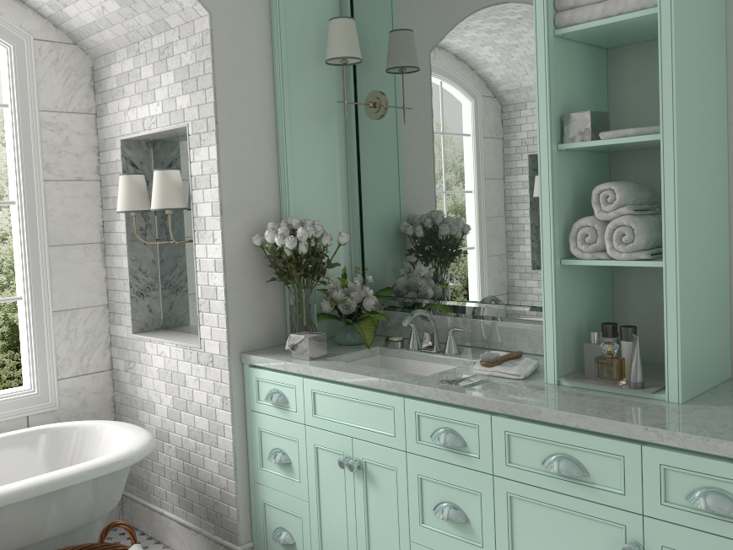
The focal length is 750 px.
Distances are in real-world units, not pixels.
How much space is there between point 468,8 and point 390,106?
0.63 metres

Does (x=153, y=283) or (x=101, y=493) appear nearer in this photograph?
(x=101, y=493)

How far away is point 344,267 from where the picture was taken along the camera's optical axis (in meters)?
3.69

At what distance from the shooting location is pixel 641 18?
96.6 inches

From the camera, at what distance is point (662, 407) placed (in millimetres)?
2373

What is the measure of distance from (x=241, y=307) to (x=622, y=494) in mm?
1981

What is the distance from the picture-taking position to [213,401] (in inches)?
145

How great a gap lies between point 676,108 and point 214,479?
2710mm

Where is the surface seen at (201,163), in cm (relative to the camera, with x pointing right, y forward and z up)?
(-80, 358, 54)

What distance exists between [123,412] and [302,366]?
1632 mm

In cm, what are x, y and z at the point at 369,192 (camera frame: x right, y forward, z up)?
(2, 391, 43)

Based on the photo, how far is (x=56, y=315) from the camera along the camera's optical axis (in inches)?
165

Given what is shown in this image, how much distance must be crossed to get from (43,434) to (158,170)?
1480 mm

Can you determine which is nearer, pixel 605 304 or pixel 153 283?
pixel 605 304

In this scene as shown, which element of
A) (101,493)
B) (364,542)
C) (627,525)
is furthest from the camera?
(101,493)

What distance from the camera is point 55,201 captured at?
4159 millimetres

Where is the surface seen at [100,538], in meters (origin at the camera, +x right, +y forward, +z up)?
(-1.10, 3.12, -1.09)

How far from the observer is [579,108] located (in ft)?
9.12

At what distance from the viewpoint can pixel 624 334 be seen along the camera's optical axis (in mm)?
2643

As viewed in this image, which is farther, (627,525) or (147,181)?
(147,181)

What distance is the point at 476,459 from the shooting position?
266cm

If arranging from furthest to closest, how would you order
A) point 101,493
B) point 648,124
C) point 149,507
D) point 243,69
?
point 149,507 → point 243,69 → point 101,493 → point 648,124

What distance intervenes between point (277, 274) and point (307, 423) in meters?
0.71
